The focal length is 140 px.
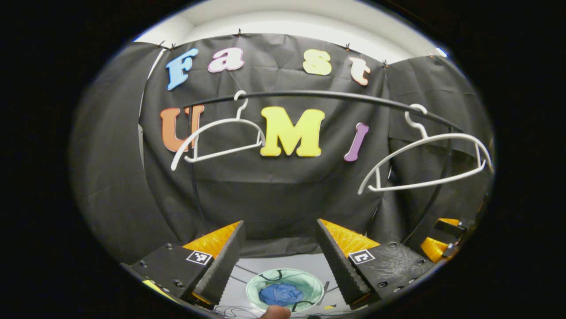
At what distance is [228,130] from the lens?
0.66 metres

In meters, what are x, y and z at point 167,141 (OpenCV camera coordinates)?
(-0.660, -0.139, 0.615)

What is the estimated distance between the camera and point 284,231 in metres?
1.01

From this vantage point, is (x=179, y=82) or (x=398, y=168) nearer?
(x=179, y=82)

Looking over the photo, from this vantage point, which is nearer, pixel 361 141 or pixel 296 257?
pixel 361 141

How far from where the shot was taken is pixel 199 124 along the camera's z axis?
632 mm

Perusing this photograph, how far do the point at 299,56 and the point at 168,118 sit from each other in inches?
32.43

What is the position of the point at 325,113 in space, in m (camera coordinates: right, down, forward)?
(0.237, -0.307, 0.704)

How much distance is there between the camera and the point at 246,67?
55.8 centimetres

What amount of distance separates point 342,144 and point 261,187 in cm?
54.8

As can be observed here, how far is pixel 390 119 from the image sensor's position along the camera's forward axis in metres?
0.72

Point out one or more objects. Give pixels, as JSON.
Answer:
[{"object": "curved black rail", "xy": [319, 95]}, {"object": "crumpled blue clothes", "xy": [279, 294]}]

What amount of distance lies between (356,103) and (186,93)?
38.61 inches

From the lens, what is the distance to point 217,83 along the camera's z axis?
0.56m

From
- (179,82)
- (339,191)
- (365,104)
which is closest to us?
(179,82)

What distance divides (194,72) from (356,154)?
110.7cm

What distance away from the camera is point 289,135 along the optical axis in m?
0.71

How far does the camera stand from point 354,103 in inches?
27.78
